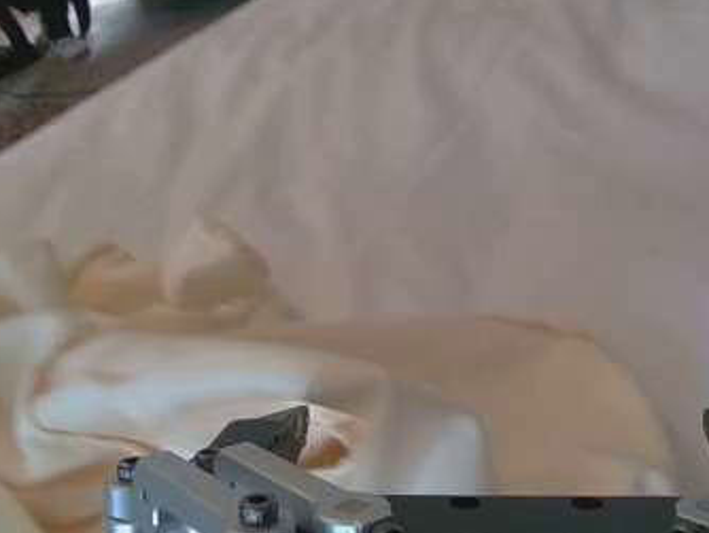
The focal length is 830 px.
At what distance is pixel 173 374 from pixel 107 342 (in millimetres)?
34

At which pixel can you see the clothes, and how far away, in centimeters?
[117,419], 29.9 centimeters

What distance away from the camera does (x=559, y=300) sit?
15.67 inches

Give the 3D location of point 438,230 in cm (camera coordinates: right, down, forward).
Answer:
(4.9, -2.1, 47.7)

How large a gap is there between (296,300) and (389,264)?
2.10 inches

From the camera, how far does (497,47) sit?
67.8 cm

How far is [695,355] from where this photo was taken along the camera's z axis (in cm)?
34.4

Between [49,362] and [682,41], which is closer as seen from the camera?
[49,362]

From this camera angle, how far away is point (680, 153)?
48.4cm

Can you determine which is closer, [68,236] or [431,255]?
[431,255]

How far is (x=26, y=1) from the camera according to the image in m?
3.68

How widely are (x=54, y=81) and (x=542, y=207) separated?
3.19m

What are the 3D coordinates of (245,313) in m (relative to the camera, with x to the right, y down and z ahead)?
(-0.050, 0.022, 0.404)

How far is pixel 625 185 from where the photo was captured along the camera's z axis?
472 mm

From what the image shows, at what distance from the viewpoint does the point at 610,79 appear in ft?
1.94

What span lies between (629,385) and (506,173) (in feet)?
0.73

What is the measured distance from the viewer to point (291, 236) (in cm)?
51.0

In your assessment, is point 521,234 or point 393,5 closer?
point 521,234
